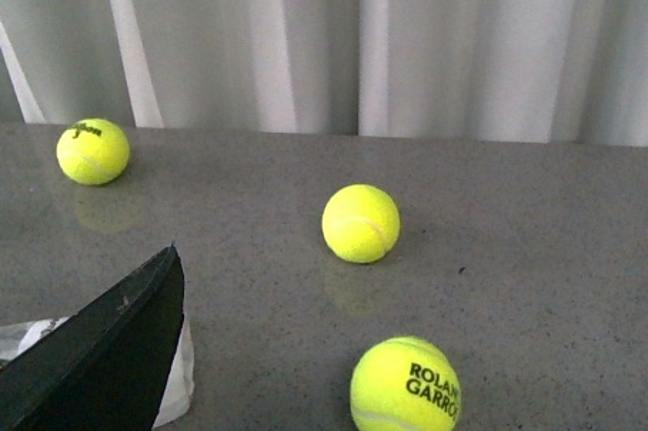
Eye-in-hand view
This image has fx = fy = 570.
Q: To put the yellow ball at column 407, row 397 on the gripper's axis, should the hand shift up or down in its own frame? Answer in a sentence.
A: Move the gripper down.
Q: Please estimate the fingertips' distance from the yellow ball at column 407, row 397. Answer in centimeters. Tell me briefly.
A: Looks like 24.7 cm.
